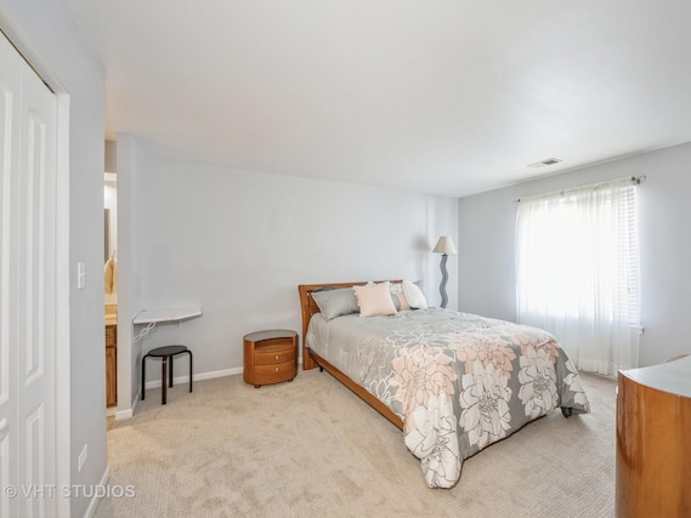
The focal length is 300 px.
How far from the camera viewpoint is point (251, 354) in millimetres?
3317

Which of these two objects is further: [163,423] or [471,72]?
[163,423]

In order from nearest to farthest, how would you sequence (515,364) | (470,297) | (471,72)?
(471,72) < (515,364) < (470,297)

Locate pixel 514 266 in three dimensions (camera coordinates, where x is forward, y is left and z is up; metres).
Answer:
(4.50, -2.54, -0.11)

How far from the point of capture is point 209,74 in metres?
1.88

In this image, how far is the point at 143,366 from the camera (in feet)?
10.2

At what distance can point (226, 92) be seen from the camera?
208 cm

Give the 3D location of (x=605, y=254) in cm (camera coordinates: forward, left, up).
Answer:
(341, -298, 5)

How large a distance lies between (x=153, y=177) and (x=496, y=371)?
3.82m

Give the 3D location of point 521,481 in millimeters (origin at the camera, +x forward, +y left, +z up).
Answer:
(1878, -1108, -1395)

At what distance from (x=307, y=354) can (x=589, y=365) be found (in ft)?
11.1

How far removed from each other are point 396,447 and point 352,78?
259 cm

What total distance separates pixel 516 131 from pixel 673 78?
3.14 feet

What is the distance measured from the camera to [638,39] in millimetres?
1517

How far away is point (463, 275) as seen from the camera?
17.8ft

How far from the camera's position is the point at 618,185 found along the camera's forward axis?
3.29 m

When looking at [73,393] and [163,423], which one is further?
[163,423]

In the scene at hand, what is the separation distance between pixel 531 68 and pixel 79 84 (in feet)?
8.08

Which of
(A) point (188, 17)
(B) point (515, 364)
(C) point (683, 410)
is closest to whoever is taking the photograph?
(C) point (683, 410)

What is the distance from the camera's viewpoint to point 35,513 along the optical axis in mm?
1191

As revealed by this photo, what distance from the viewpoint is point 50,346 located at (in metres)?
1.33

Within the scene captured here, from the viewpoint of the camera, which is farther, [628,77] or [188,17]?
[628,77]

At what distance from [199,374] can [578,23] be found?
14.0 ft
